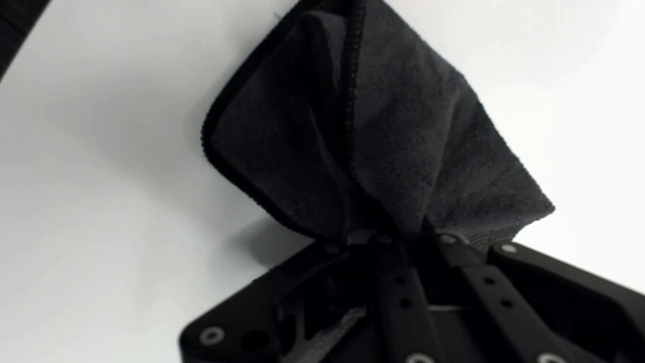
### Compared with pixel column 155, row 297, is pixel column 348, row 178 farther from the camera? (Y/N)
N

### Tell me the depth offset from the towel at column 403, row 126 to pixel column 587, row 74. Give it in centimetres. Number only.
5.4

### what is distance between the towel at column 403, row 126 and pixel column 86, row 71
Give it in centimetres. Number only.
14.9

